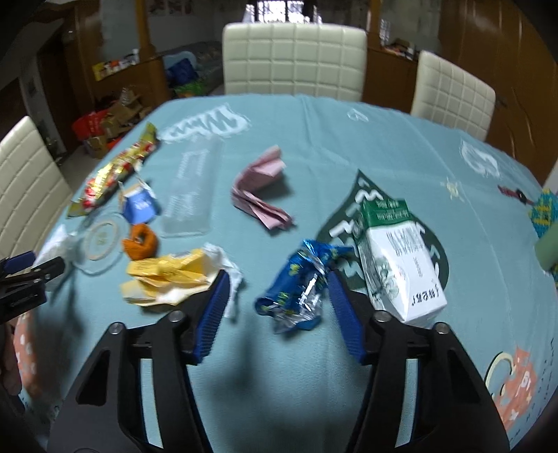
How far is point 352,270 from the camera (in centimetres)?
17.0

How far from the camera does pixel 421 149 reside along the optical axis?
30.6cm

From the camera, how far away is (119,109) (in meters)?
1.453

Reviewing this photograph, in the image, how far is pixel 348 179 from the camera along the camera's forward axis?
0.798 ft

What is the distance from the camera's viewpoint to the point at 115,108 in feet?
4.711

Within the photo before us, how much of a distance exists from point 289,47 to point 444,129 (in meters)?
0.464

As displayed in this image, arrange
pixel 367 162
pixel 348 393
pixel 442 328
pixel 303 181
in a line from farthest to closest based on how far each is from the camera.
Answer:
1. pixel 367 162
2. pixel 303 181
3. pixel 348 393
4. pixel 442 328

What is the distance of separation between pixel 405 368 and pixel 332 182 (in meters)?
0.215

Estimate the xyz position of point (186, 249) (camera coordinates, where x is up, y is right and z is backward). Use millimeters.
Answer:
(-23, -84, -183)

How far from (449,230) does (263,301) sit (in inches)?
9.05

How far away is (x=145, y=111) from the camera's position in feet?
5.436

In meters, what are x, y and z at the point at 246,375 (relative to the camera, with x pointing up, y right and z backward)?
(-0.104, -0.022, -0.119)

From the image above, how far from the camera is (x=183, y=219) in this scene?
186 mm

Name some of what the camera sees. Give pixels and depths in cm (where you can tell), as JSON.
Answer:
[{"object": "yellow wrapper", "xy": [167, 275], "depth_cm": 14.6}, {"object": "clear tray", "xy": [191, 194]}, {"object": "green-and-white carton", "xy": [398, 265], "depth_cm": 12.8}, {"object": "crumpled blue foil wrapper", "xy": [296, 288], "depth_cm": 12.6}]

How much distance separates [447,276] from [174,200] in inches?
11.14

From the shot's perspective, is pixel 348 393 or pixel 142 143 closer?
pixel 348 393

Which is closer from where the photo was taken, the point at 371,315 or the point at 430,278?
the point at 371,315

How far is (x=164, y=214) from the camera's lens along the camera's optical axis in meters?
0.186
